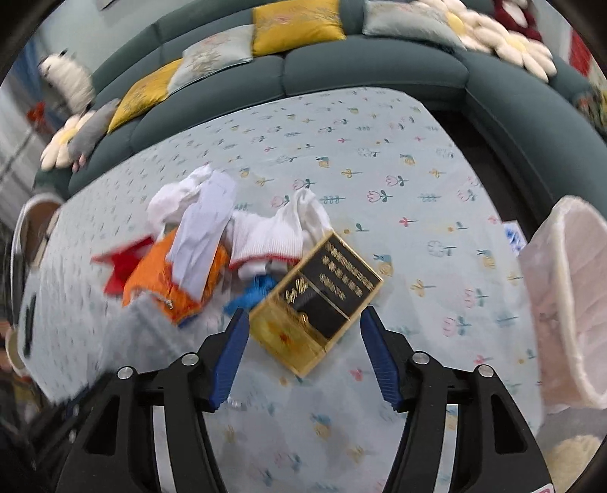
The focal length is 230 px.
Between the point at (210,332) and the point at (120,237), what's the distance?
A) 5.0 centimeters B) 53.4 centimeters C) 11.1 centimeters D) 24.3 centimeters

D) 24.3 centimeters

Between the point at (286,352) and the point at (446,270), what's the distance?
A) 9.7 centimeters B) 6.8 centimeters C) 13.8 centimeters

C) 13.8 centimeters

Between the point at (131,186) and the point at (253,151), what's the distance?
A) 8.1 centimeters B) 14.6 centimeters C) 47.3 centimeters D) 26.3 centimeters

D) 26.3 centimeters

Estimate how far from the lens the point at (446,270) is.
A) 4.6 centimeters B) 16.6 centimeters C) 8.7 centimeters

B) 16.6 centimeters

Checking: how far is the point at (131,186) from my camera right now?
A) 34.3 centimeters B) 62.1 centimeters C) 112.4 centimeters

A) 34.3 centimeters

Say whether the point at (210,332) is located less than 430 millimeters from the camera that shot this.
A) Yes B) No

A) Yes

